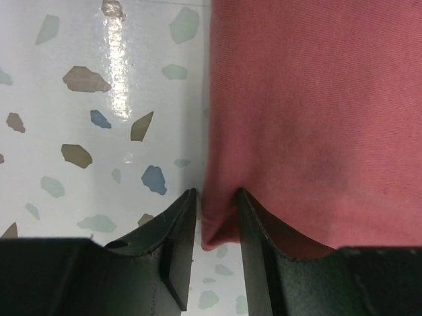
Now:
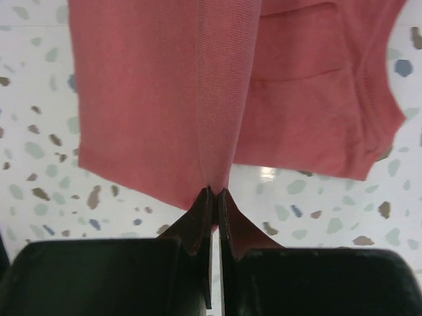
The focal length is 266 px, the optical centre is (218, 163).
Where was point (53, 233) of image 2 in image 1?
out of view
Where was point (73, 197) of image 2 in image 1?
out of view
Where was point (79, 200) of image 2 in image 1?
out of view
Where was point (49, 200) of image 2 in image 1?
out of view
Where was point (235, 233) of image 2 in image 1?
on the gripper
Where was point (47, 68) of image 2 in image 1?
out of view
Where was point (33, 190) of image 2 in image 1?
out of view
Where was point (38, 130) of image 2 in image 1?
out of view
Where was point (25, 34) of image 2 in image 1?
out of view
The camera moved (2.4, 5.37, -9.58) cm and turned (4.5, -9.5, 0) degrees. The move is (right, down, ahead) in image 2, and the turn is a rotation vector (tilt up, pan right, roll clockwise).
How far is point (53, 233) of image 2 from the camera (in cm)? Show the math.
In image 1: out of view, so can't triangulate
Estimated depth ≈ 29.9 cm
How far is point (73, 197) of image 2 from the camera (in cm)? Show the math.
In image 1: out of view, so can't triangulate
Estimated depth ≈ 28.0 cm
